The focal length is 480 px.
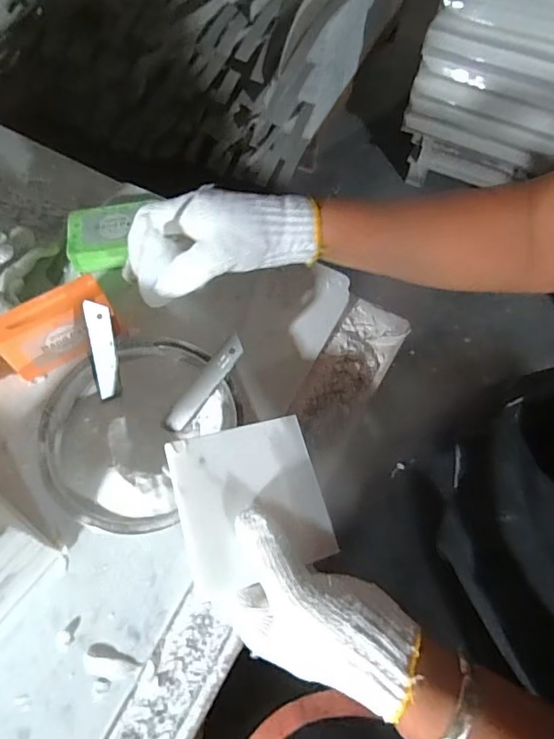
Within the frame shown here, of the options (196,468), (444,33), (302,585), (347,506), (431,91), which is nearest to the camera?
(302,585)

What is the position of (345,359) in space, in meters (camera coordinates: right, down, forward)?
(0.063, -0.010, 0.447)

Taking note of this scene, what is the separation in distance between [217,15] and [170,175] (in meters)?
0.478

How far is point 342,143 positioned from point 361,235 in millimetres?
1563

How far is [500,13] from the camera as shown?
1.164 metres

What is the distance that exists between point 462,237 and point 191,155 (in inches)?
52.51

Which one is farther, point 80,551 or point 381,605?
point 80,551

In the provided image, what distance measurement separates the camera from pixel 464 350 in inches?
51.17

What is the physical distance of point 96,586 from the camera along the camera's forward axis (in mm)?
349

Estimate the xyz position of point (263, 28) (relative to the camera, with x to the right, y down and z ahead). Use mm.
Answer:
(-39, -968, 1320)

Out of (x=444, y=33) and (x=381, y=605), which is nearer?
(x=381, y=605)

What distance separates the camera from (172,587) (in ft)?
1.152

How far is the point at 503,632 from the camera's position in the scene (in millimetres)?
368

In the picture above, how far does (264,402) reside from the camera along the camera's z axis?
16.57 inches

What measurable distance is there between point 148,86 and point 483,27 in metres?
0.934

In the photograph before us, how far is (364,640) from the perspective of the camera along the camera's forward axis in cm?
28.8

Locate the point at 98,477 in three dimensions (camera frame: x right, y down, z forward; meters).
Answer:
(-0.127, 0.076, 0.342)

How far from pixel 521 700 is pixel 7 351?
0.413 metres

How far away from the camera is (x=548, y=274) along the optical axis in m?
0.390

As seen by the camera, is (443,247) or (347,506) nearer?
(443,247)

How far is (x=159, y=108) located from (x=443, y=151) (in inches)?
34.92

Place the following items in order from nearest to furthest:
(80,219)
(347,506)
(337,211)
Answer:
(337,211), (80,219), (347,506)

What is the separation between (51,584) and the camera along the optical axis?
1.135ft
